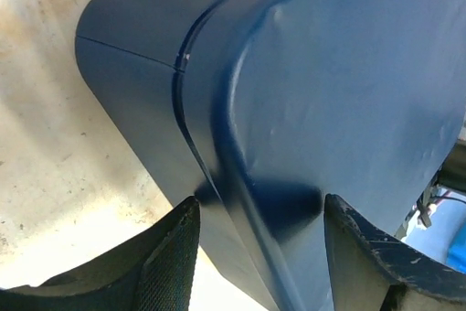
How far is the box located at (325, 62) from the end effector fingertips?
Around 60mm to the box located at (325, 62).
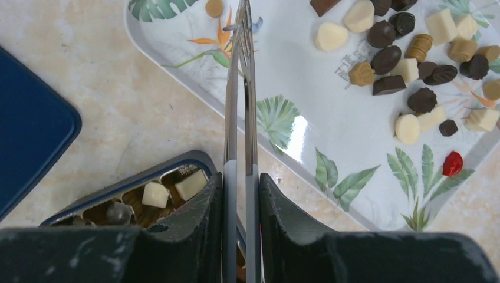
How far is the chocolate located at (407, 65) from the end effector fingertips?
Around 249mm to the chocolate located at (407, 65).
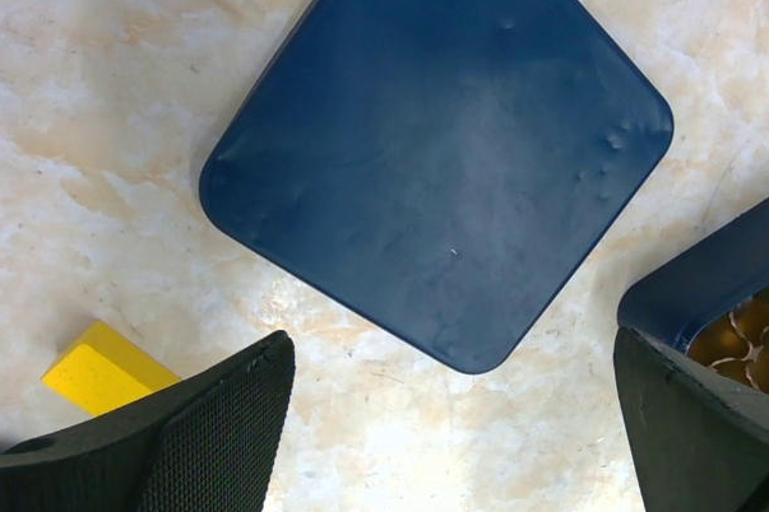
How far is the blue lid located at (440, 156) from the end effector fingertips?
Around 139mm to the blue lid located at (440, 156).
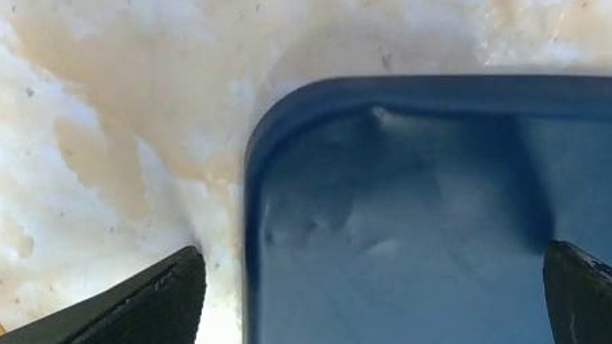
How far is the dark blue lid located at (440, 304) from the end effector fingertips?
Around 26mm to the dark blue lid located at (440, 304).
